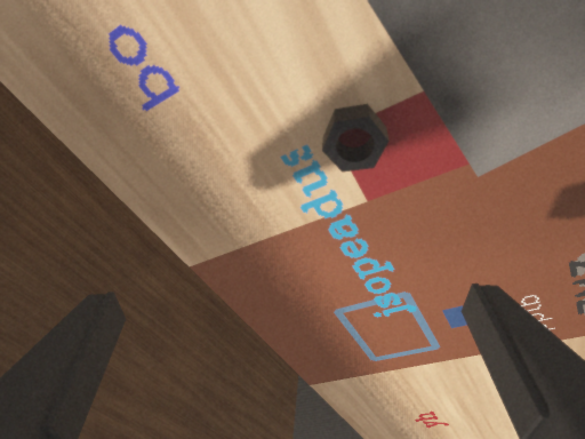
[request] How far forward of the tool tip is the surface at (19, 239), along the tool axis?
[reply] The approach-axis offset between the TCP and the surface at (19, 239) is 14.7 cm.
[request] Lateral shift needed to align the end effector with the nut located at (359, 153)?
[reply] The left-right offset of the nut located at (359, 153) with respect to the end effector is 2.0 cm right.
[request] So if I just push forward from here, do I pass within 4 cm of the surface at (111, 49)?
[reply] Nope.
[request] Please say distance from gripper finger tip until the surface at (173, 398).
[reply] Distance from the fingertips to the surface at (173, 398): 31.1 cm.
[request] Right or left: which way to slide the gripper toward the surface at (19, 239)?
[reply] In this image, the surface at (19, 239) sits on the gripper's left.
